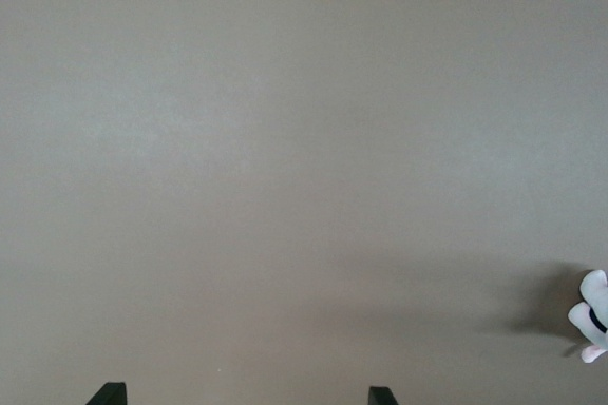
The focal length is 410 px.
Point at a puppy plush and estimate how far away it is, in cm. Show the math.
Pixel: (588, 315)
Endpoints: (587, 274), (587, 362)
Size in the image = 362 - 274 = 88 px
Real size ≈ 13.6 cm
Distance = focal length × real size / size in the image = 410 × 13.6 / 88 = 63.4 cm
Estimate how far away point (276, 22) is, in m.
0.57
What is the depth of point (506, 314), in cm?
63.5
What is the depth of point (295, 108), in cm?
59.5
